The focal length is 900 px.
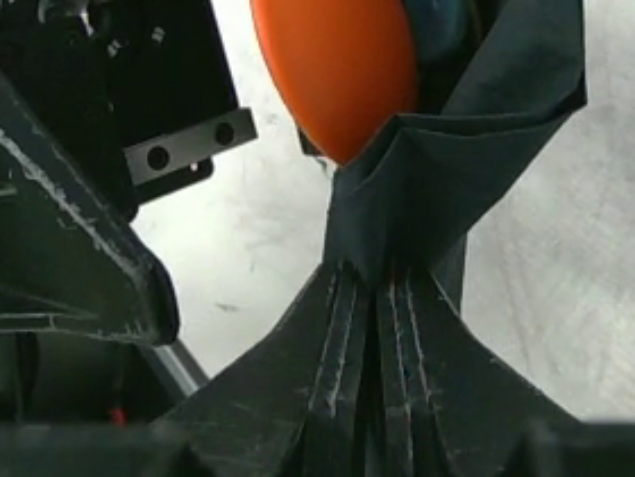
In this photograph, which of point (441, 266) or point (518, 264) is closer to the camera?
point (441, 266)

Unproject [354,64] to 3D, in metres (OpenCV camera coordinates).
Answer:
(0.005, -0.025, 0.127)

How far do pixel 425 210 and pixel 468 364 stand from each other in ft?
0.124

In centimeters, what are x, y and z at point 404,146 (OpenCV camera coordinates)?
(1.2, -1.2, 11.9)

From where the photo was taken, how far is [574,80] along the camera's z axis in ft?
0.396

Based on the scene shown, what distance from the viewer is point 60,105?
0.203 metres

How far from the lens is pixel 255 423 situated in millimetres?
80

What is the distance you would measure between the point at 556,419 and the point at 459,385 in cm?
1.2

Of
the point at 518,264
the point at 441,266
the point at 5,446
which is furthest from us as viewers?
the point at 518,264

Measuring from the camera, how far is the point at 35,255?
0.153m

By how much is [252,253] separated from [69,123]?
0.938 feet

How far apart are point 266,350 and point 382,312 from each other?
0.021 metres

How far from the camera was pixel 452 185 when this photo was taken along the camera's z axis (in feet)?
0.413

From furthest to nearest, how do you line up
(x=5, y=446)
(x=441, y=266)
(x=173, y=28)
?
(x=173, y=28), (x=441, y=266), (x=5, y=446)

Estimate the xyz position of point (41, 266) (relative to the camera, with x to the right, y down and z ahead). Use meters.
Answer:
(-0.046, 0.004, 0.154)

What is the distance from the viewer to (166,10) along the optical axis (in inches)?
8.98

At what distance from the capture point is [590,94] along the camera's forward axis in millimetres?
347

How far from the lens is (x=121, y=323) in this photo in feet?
0.457

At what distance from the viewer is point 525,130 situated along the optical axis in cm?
12.0

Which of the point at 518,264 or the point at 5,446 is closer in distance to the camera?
the point at 5,446

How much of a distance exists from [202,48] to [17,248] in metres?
0.096

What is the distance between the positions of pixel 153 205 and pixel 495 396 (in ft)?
1.630
